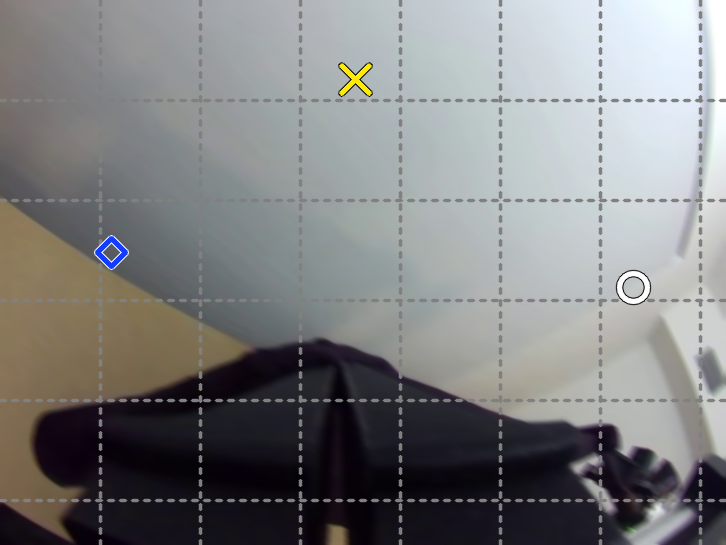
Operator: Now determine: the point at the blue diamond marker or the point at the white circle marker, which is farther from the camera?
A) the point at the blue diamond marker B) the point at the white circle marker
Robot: B
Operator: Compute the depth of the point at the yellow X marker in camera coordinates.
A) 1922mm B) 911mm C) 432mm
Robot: C
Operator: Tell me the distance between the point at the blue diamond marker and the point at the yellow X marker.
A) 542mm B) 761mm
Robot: A
